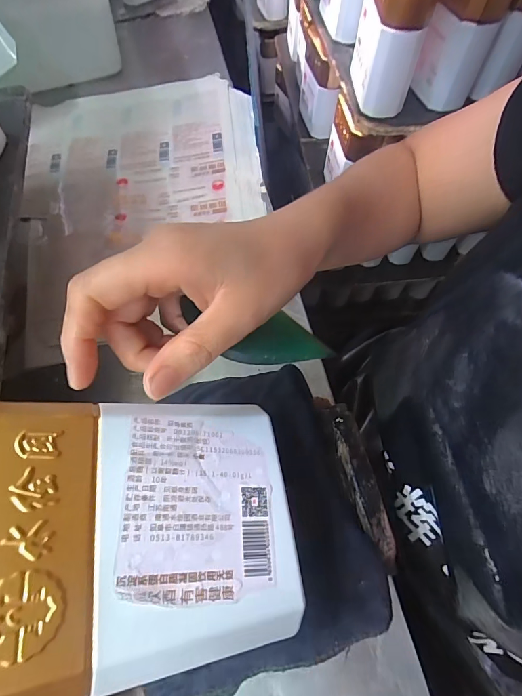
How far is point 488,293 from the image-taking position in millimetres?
226

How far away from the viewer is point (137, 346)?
0.19 metres

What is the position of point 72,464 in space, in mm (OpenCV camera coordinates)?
(-79, 49, 161)

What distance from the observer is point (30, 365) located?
1.290 ft

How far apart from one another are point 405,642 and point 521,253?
277 mm

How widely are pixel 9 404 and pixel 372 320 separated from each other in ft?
1.45

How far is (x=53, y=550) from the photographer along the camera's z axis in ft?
0.47

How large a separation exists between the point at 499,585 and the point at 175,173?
52.6cm

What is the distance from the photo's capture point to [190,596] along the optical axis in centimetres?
15.8

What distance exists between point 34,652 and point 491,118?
363 mm

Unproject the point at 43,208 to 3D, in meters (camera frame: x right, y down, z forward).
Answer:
(-0.282, -0.180, 0.492)

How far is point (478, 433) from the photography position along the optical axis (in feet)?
0.71

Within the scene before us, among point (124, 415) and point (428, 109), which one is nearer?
point (124, 415)

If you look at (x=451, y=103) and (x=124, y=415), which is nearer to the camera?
(x=124, y=415)

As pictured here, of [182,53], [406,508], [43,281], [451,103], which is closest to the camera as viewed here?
[406,508]

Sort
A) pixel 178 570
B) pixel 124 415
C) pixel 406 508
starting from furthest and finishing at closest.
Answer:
1. pixel 406 508
2. pixel 124 415
3. pixel 178 570

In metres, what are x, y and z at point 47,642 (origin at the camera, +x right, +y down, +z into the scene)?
(-0.074, 0.101, 0.131)

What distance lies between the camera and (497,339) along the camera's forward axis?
214mm

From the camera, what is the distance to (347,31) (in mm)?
537

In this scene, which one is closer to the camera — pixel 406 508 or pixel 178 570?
pixel 178 570

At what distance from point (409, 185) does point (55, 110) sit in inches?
23.06

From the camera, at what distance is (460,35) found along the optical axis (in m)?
0.40

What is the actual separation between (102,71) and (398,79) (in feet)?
1.61
